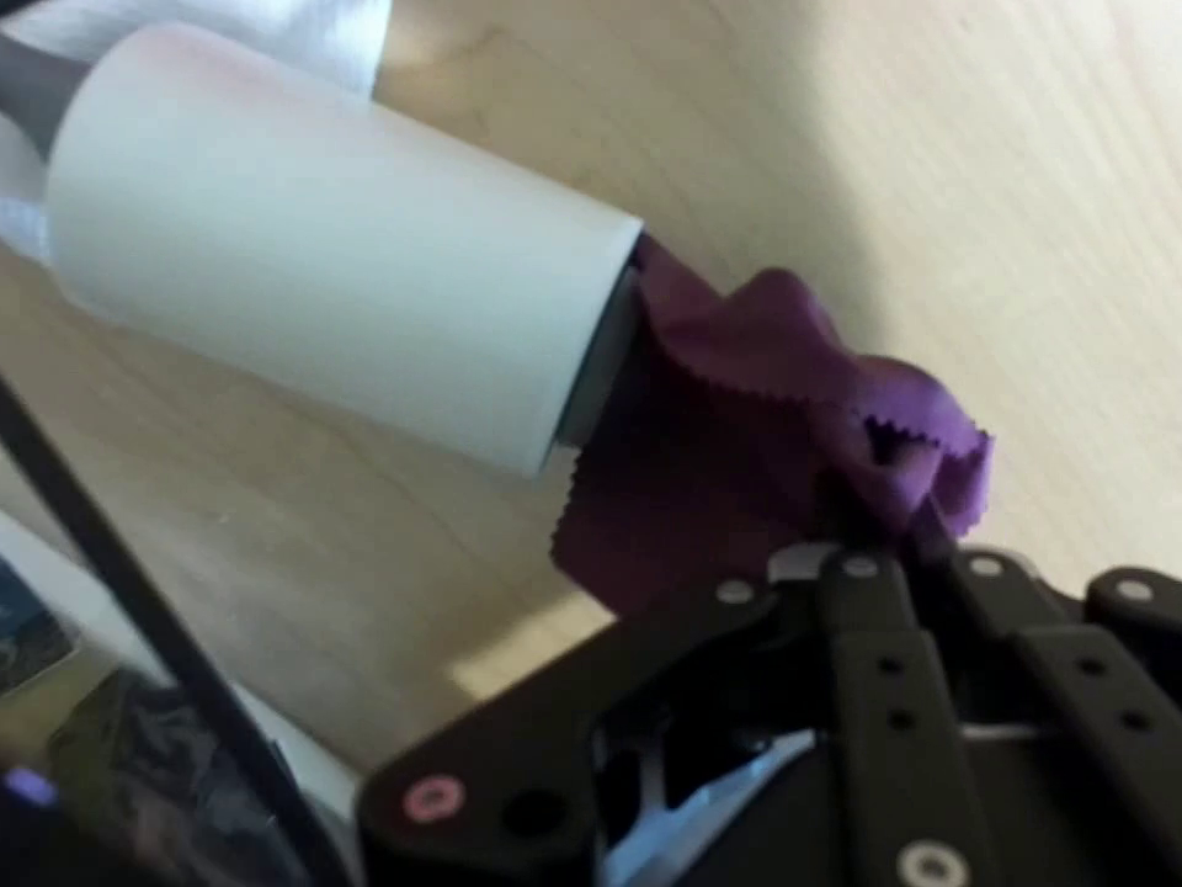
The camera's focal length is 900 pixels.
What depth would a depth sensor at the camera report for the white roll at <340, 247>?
6.8 inches
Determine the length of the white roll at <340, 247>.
4.2 inches
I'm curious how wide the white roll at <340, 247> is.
2.4 inches
